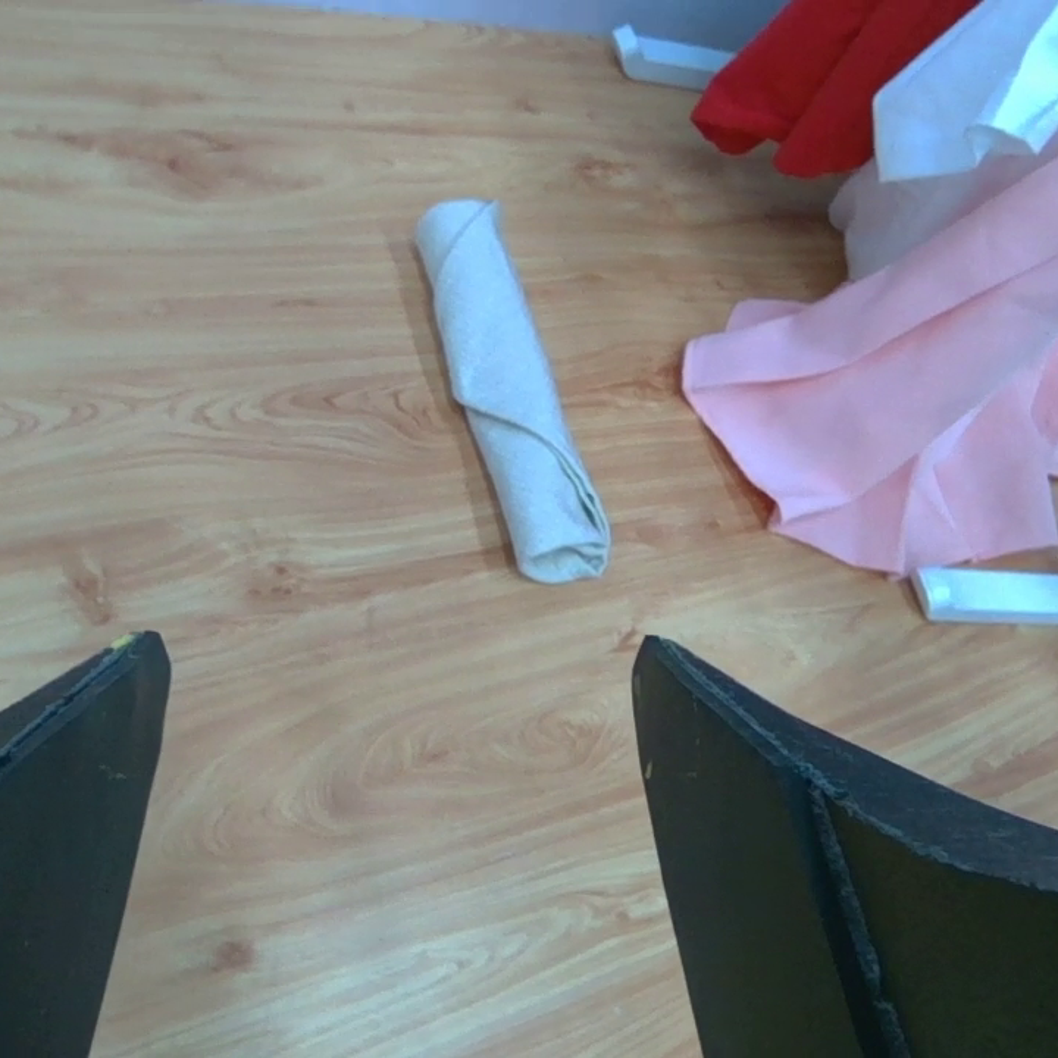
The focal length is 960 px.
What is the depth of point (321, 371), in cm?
53.9
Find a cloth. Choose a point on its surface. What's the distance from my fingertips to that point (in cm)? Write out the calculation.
Where the fingertips would meet: at (399, 660), depth ~ 14.9 cm
Cloth: at (504, 394), depth ~ 52.9 cm
Forward = object depth - fingertip depth = 52.9 - 14.9 = 38.0 cm
Right of the fingertips ~ 5.6 cm
Down from the fingertips ~ -9.8 cm
Total distance = sqrt(forward**2 + right**2 + down**2) = sqrt(38.0**2 + 5.6**2 + (-9.8)**2) = 39.6 cm
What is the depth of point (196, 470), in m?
0.485
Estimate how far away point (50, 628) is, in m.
0.426
